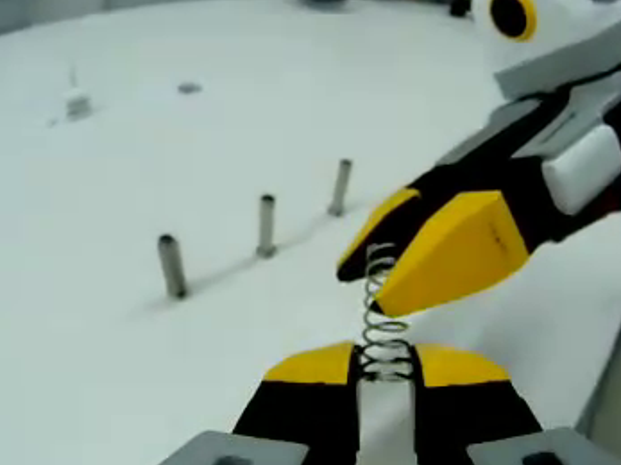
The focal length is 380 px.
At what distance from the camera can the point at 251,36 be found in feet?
2.336

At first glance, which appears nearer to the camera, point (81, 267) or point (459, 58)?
point (81, 267)

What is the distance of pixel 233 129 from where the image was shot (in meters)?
0.443

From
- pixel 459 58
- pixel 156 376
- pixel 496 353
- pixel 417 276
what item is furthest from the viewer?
pixel 459 58

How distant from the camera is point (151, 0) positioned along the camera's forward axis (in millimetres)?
852

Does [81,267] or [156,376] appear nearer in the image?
[156,376]

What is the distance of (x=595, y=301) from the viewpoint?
297 mm

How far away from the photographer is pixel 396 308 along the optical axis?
0.377 feet

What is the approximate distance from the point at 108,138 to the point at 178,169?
11.4 cm

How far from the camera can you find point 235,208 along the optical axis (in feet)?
1.139

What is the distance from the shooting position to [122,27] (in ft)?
2.279

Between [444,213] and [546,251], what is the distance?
310 mm

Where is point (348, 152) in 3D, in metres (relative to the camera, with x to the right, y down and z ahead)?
(0.043, -0.093, 0.436)

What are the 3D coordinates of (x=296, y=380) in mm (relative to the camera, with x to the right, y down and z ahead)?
(-4, 36, 88)

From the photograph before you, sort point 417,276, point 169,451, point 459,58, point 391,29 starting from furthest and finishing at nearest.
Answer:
point 391,29 → point 459,58 → point 169,451 → point 417,276

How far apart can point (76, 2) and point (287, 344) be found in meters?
2.125

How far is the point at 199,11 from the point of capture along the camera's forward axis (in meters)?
0.830

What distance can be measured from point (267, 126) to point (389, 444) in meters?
0.375

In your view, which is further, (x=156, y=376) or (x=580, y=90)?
(x=156, y=376)

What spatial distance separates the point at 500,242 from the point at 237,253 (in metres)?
0.235

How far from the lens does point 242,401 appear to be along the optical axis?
22.4cm

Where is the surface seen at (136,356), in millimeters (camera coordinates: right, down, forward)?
(-120, 88, 233)

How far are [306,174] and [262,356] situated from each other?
0.211 metres
